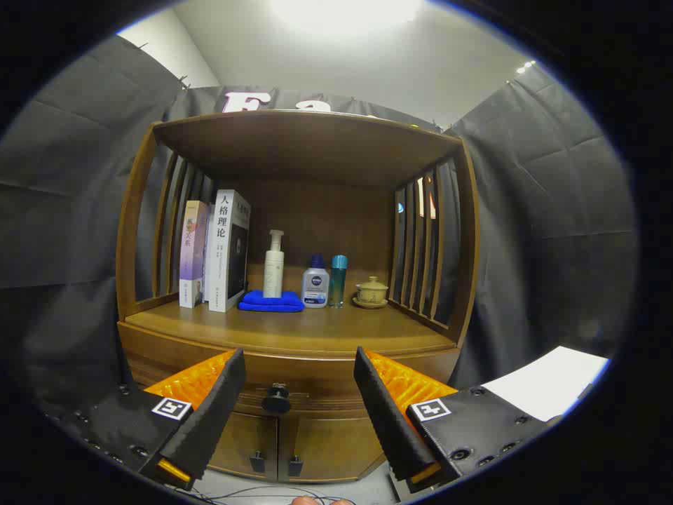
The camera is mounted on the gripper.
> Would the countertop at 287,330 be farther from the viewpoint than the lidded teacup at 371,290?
no
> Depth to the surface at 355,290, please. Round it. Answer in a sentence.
I'd say 65 centimetres.
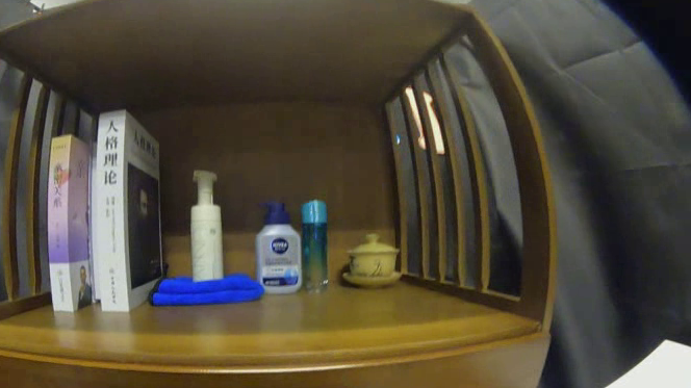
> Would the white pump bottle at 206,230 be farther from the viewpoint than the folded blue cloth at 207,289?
yes
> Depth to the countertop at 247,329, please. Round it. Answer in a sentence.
I'd say 26 centimetres.
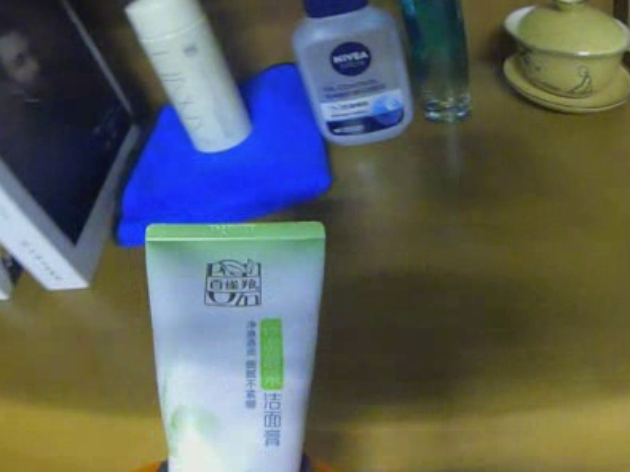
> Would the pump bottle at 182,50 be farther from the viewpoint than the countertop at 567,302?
yes
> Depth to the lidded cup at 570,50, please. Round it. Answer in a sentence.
I'd say 28 centimetres.
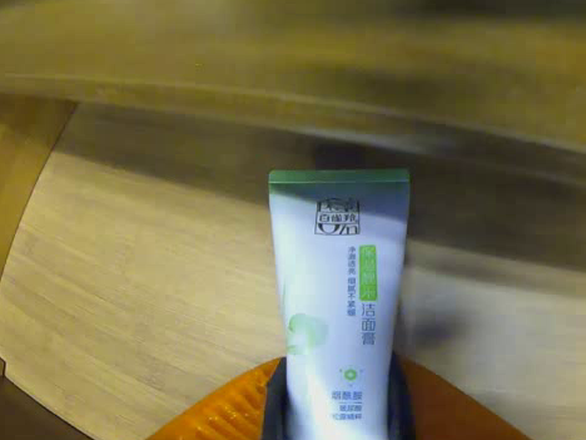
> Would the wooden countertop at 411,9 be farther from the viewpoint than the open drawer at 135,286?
no
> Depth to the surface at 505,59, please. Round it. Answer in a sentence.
I'd say 8 centimetres.
